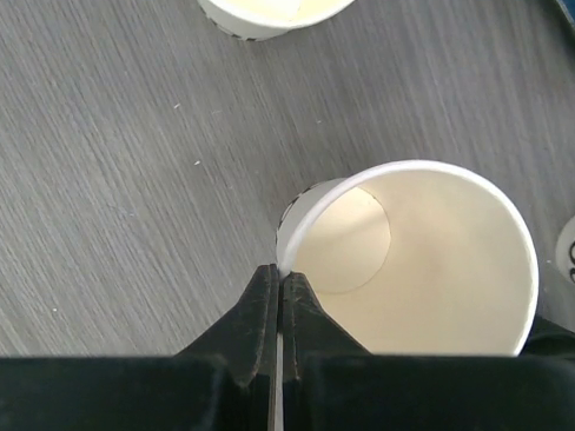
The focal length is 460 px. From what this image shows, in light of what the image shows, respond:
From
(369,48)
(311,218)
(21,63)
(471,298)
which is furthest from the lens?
(369,48)

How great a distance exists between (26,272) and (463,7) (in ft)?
1.024

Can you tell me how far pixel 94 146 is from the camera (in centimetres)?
26.7

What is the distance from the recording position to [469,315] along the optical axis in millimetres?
171

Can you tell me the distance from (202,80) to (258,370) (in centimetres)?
23.0

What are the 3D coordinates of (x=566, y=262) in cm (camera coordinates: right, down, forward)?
(19.6, 3.3, 32.0)

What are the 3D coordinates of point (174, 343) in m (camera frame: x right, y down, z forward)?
(-0.073, 0.082, 0.295)

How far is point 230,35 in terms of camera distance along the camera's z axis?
26.7 cm

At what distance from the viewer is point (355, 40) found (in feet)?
0.922

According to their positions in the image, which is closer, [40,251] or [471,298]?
[471,298]

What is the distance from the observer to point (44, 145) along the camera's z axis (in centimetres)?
26.2

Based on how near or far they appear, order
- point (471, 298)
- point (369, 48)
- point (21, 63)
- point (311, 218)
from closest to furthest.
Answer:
point (311, 218)
point (471, 298)
point (21, 63)
point (369, 48)

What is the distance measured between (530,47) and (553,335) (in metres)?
0.184

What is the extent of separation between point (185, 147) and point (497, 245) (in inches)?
7.26

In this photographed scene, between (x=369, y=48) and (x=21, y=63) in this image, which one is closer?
(x=21, y=63)

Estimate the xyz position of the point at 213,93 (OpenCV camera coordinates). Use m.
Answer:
(-0.043, -0.071, 0.273)

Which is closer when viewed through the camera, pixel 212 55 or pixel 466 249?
pixel 466 249

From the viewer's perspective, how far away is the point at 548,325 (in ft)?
0.922

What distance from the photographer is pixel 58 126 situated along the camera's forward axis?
26.1 centimetres

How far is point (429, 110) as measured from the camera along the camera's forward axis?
0.297 m

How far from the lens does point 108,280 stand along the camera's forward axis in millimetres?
281

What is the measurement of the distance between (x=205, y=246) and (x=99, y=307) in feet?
0.247

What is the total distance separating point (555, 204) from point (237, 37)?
0.246 meters
